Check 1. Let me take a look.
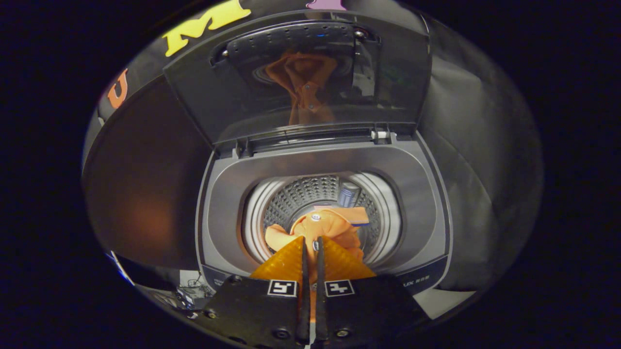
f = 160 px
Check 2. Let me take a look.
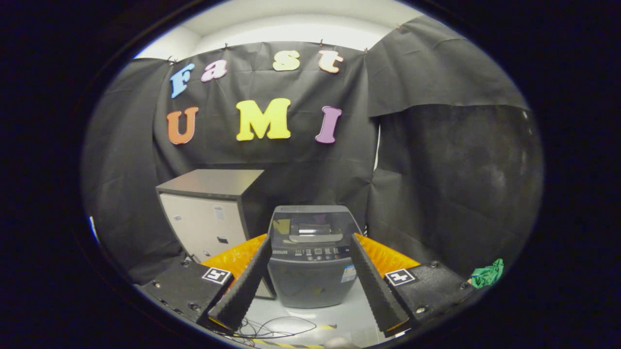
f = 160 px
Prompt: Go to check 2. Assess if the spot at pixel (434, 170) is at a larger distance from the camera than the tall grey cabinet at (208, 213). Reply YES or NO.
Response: YES

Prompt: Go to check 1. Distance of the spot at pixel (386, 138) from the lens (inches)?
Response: 8.7 inches

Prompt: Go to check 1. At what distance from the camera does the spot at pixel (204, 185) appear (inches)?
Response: 8.7 inches

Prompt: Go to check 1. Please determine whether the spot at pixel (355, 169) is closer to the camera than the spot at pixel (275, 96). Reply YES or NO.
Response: NO

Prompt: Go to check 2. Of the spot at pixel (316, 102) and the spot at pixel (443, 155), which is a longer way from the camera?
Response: The spot at pixel (316, 102)

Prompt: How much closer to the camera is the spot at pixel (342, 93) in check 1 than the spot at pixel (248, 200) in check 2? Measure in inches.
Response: 11.5 inches

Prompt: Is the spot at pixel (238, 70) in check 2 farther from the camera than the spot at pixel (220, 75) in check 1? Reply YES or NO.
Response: YES

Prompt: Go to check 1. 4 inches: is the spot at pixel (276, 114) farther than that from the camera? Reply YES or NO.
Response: YES

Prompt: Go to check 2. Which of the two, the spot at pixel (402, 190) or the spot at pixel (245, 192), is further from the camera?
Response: The spot at pixel (402, 190)

